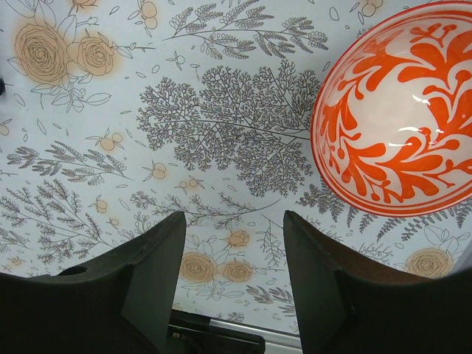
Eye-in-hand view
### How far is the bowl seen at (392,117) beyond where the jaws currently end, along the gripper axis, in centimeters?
Roughly 7.6 cm

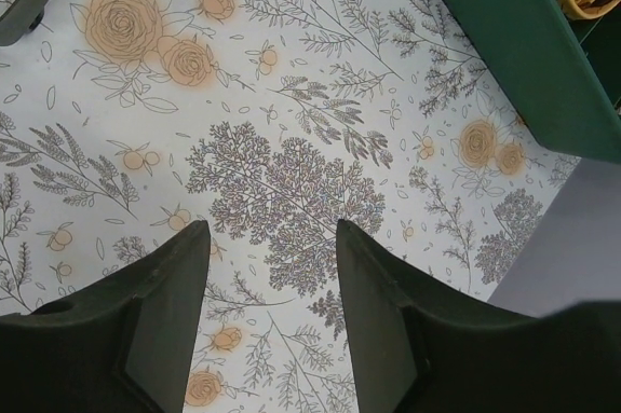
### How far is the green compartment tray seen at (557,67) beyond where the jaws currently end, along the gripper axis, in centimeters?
Roughly 15.0 cm

